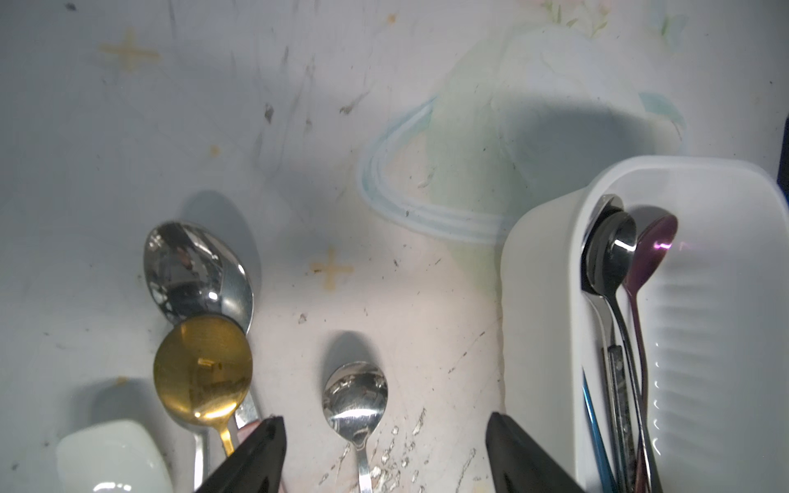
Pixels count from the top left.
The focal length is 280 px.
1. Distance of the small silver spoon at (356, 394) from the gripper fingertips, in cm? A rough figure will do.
5 cm
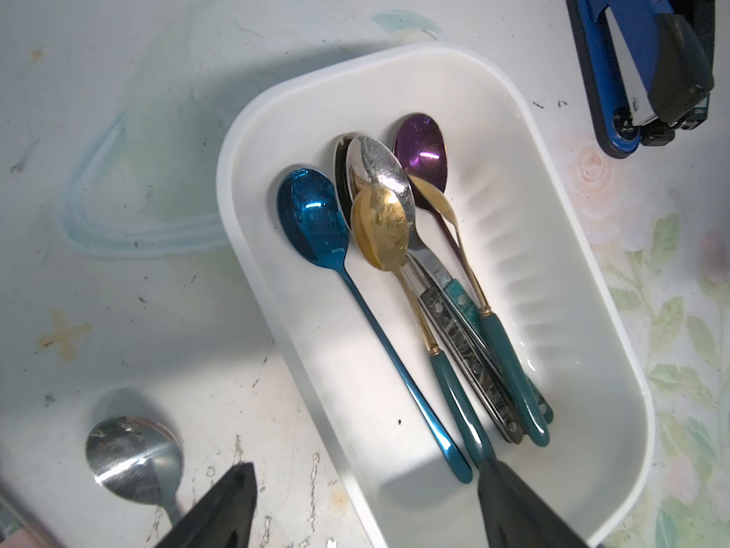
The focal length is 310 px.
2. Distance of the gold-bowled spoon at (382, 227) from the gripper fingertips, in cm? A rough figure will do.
11 cm
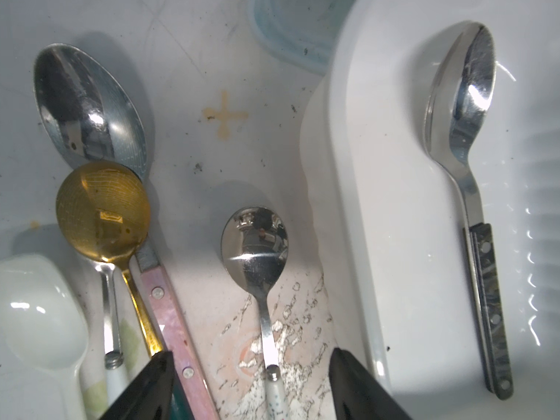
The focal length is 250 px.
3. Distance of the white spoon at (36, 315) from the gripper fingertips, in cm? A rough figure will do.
11 cm
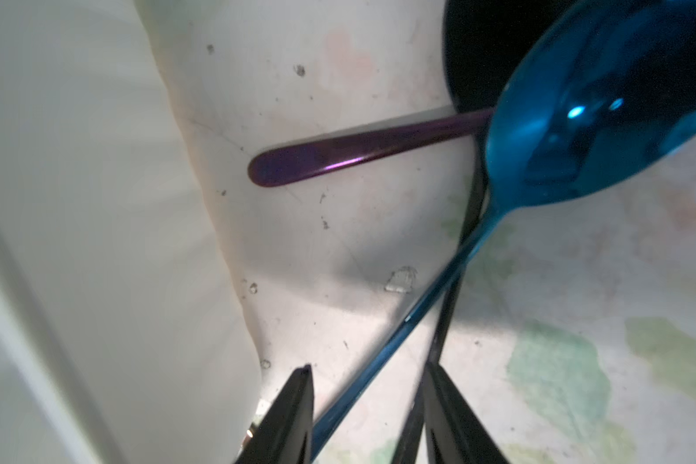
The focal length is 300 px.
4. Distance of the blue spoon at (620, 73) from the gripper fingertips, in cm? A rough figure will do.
10 cm
